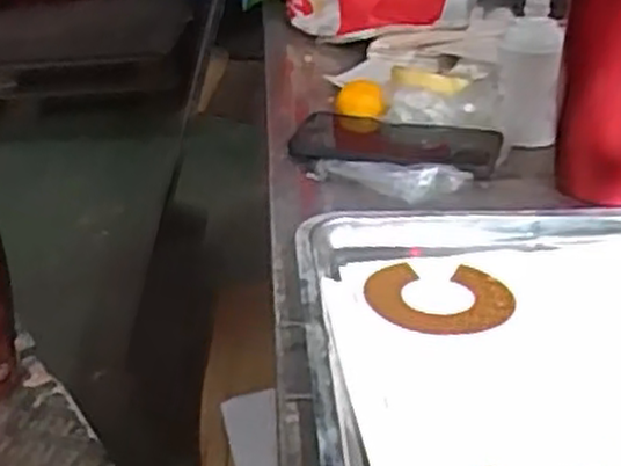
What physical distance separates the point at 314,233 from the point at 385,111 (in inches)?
9.00

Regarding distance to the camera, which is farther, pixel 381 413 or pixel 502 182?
pixel 502 182

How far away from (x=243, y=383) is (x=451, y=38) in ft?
2.18

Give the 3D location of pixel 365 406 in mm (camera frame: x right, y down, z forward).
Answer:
(27, 88, 470)

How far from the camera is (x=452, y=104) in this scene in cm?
79.4

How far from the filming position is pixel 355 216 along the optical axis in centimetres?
61.7

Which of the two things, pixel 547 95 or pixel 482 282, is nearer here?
pixel 482 282

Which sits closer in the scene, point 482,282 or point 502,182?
point 482,282

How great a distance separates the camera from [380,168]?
72.6 cm

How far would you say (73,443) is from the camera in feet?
3.19

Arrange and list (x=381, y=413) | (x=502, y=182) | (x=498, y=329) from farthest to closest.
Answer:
(x=502, y=182)
(x=498, y=329)
(x=381, y=413)

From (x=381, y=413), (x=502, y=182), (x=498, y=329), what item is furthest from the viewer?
(x=502, y=182)

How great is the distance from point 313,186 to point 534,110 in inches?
7.86

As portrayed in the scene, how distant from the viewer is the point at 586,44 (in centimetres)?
69.3

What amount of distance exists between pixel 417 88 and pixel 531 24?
10.4 cm

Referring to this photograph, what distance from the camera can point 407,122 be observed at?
0.80 m

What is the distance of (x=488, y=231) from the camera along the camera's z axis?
61.7 centimetres

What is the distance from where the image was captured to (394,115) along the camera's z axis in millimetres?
793

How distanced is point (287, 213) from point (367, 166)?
4.04 inches

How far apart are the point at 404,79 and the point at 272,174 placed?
0.529ft

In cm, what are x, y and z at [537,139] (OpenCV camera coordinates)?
(18.5, -7.9, 78.1)

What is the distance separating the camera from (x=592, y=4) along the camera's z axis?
2.172 feet

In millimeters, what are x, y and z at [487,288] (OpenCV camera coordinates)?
(104, 32, 564)
